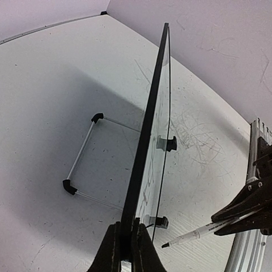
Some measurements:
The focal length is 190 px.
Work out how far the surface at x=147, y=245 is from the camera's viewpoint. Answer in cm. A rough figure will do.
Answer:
About 7 centimetres.
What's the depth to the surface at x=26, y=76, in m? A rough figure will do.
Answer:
About 0.35 metres.
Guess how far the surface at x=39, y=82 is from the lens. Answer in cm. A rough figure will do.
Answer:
About 35 centimetres.
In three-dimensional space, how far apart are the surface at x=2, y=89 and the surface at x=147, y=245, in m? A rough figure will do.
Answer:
About 0.38 metres.
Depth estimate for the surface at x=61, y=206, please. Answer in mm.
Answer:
About 251 millimetres.
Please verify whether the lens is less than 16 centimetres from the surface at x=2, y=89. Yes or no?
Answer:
No.
